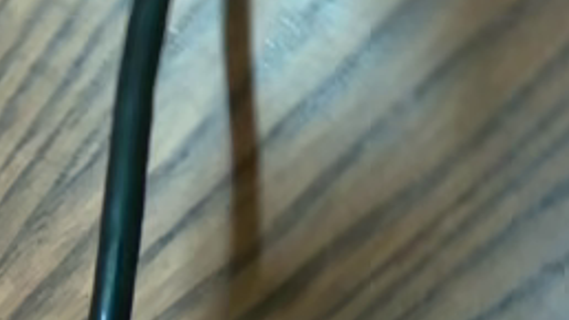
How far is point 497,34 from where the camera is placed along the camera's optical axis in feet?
0.342

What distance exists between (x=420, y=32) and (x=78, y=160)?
0.060 metres

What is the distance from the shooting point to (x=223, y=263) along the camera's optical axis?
12.0 centimetres

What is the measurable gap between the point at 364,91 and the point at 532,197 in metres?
0.029

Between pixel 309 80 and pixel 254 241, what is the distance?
0.028 meters

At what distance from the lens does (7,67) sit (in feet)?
0.388

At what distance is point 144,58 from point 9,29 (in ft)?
0.082

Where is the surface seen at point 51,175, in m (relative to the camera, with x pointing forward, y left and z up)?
(0.122, 0.041, -0.003)

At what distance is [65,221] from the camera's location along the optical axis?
0.406 ft

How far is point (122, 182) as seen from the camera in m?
0.116

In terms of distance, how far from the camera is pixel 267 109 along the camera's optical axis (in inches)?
4.43

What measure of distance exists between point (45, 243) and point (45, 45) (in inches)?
1.40

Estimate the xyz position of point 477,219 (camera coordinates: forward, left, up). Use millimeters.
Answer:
(111, -29, -9)

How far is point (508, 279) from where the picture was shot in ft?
0.370

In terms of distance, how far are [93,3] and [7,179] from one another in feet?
0.117

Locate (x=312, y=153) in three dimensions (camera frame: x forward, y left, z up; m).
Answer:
(0.113, -0.004, 0.001)

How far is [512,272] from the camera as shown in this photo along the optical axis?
11.3cm

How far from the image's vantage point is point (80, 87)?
0.384ft
